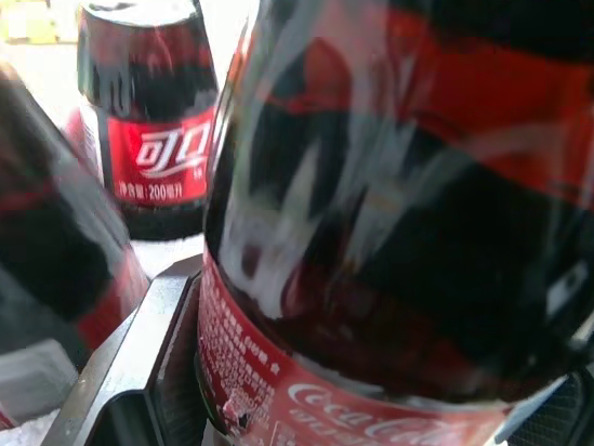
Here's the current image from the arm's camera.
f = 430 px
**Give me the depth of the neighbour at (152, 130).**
14.8 cm

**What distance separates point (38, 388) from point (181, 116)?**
9.3 cm

